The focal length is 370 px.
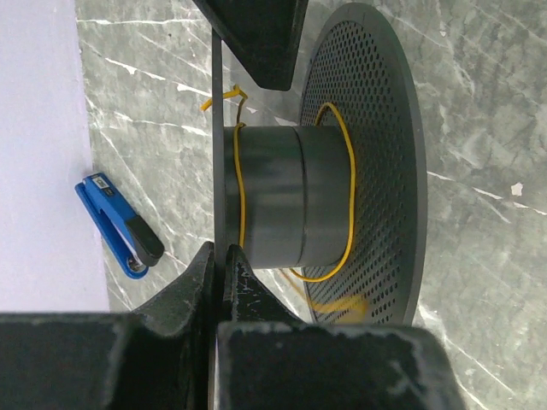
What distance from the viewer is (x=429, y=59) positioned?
0.777 feet

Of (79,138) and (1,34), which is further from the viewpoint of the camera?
(79,138)

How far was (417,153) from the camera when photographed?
13.4 cm

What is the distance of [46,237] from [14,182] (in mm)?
102

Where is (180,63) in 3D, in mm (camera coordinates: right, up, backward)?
(-88, 134, -342)

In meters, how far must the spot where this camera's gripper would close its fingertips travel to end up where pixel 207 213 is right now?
0.261

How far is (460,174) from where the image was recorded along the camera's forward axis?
9.99 inches

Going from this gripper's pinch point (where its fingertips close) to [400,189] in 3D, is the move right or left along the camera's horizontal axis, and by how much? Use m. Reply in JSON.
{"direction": "right", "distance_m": 0.066}

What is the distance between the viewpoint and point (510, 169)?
23.8cm

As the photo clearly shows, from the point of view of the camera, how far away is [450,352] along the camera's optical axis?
0.309m

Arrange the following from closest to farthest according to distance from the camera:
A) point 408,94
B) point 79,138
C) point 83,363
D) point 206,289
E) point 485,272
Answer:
1. point 83,363
2. point 206,289
3. point 408,94
4. point 485,272
5. point 79,138

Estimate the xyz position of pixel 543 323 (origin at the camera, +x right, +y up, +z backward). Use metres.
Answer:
(0.181, -0.080, -0.263)

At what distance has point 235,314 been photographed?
0.079 metres

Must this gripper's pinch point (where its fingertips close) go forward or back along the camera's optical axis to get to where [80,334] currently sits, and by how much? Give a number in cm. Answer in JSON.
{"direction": "back", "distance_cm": 11.6}

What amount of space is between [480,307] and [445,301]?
0.075 feet

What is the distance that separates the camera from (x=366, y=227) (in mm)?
168

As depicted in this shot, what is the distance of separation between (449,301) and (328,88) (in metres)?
0.191

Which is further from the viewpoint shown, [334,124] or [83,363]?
[334,124]

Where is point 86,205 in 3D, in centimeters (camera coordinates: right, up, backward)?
(-25.2, -0.1, -47.6)

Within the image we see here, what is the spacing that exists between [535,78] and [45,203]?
1.715 feet

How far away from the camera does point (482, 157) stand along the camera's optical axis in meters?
0.243

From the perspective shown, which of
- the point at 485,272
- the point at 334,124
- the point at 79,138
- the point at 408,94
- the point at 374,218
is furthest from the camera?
the point at 79,138

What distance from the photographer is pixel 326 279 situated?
0.206 metres

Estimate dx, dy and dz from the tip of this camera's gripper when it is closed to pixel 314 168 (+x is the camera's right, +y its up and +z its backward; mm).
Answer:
(38, 36, -32)

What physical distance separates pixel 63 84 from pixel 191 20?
0.694ft

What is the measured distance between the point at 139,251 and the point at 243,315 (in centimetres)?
41.5

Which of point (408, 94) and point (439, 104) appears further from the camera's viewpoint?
point (439, 104)
